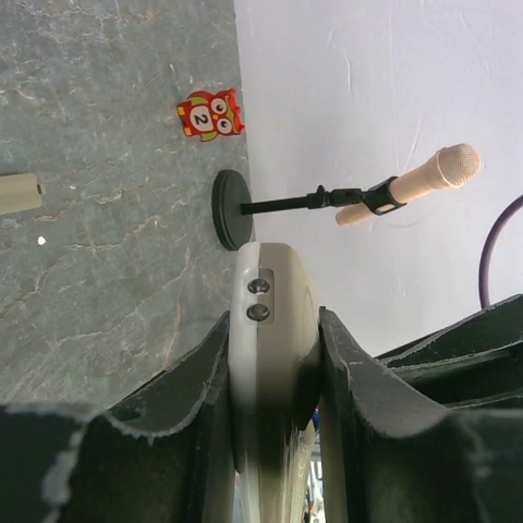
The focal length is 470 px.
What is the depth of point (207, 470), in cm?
7.2
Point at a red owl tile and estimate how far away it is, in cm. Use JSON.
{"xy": [209, 111], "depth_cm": 53.4}
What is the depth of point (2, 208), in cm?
29.9
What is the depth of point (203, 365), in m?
0.100
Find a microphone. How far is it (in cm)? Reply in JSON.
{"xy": [453, 163], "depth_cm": 52.8}
